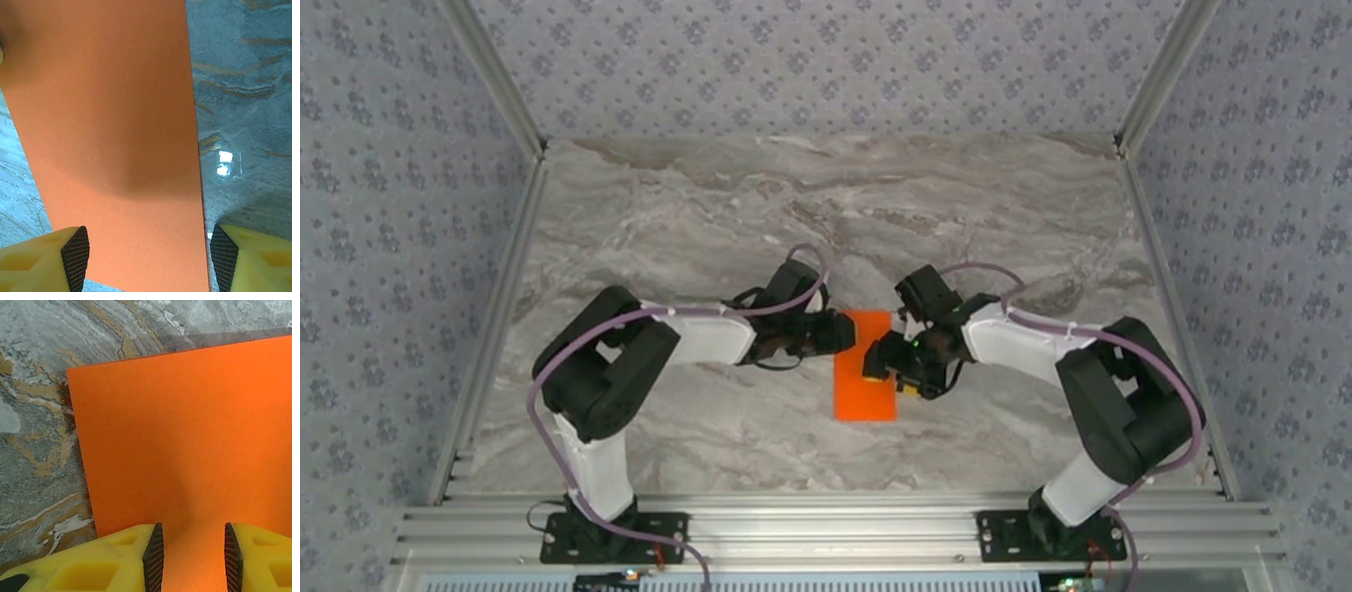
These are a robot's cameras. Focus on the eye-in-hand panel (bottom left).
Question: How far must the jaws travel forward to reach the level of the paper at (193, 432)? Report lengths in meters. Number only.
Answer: 0.020

